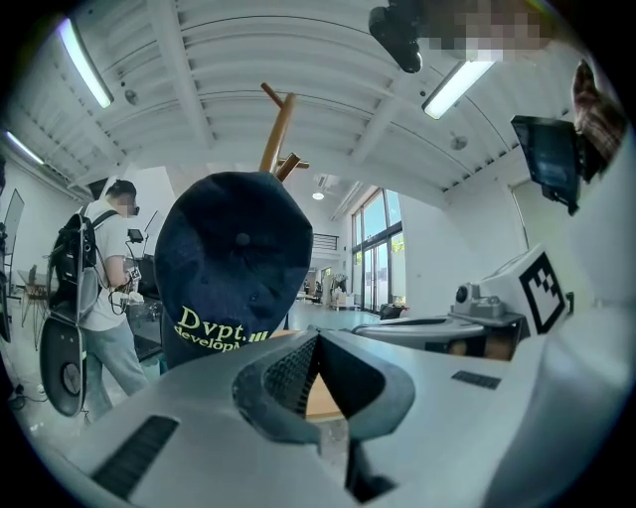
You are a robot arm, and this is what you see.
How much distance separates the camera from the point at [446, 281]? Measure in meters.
2.080 m
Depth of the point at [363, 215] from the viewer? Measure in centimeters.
480.8 cm
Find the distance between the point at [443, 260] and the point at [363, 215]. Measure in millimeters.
3076 mm
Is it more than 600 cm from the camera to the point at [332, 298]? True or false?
False
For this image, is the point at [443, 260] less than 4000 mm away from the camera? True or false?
True
